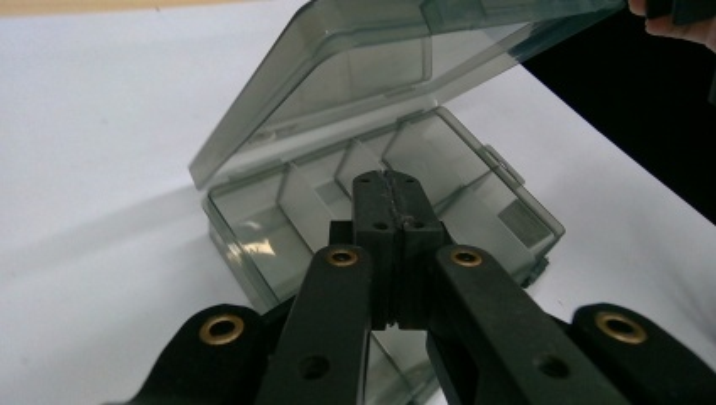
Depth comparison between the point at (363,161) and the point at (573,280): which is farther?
The point at (573,280).
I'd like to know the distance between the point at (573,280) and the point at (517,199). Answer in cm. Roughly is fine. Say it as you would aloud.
Nine centimetres.
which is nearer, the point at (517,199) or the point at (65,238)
The point at (65,238).
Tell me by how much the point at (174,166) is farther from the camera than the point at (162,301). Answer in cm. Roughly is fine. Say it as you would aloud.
Four centimetres.
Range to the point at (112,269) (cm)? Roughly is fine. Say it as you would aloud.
Eighteen centimetres.
